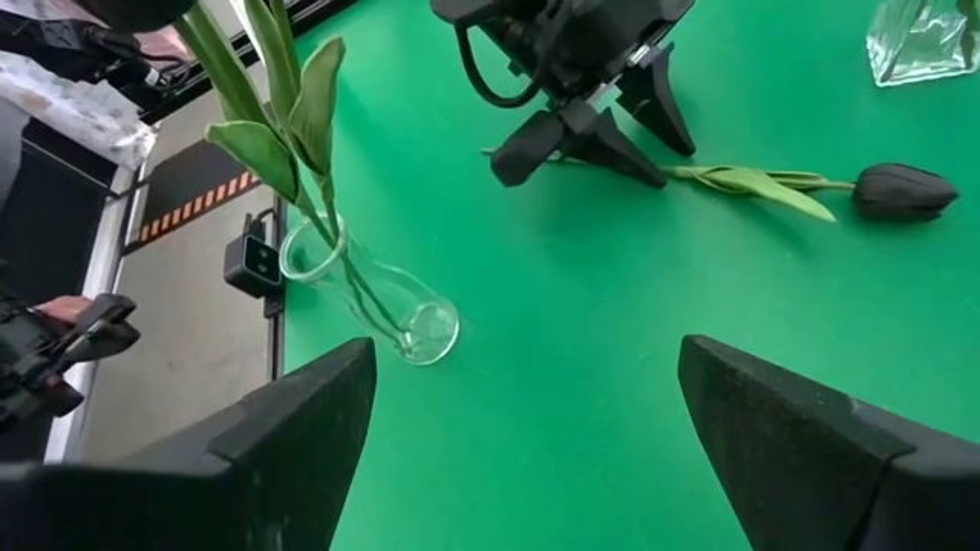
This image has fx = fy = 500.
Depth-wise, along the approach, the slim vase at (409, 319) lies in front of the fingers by 11 in.
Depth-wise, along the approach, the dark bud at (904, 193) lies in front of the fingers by 8 in.
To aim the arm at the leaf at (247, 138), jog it 3 in left and 2 in up.
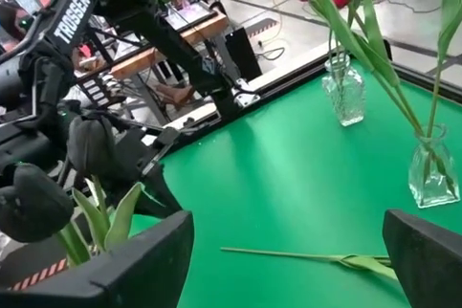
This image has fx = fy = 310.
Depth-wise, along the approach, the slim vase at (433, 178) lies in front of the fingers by 12 in.
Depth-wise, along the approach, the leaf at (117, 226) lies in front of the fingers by 5 in.
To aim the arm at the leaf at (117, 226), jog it 5 in left and 3 in down.
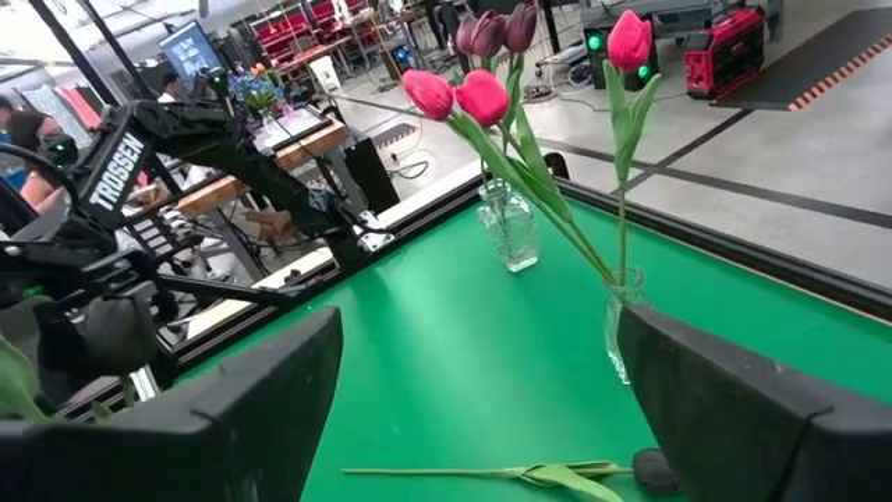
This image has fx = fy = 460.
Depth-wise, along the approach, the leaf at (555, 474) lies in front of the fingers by 8 in.
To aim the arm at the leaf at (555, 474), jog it 3 in right and 10 in down.
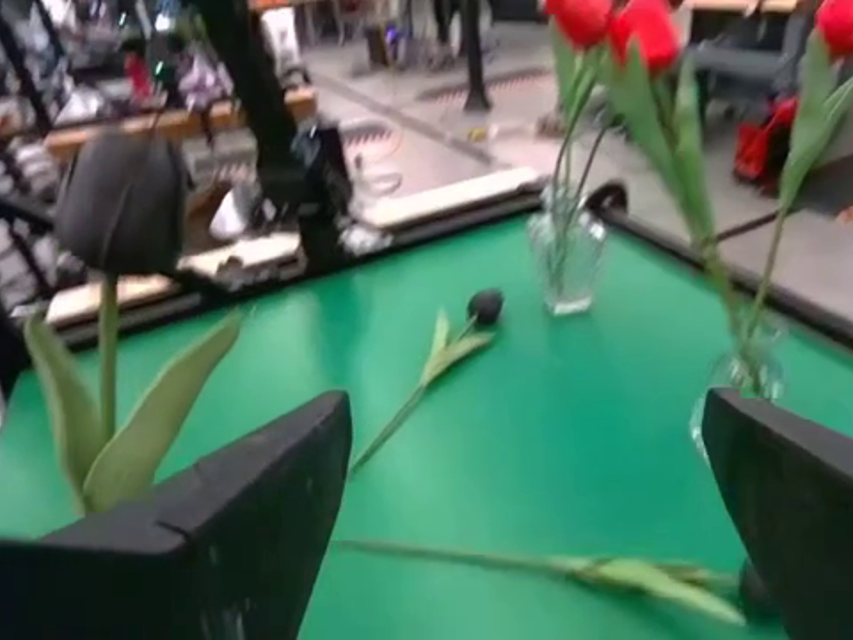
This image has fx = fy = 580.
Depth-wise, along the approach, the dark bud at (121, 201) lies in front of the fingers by 3 in.
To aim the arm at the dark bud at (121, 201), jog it 5 in left and 1 in up.
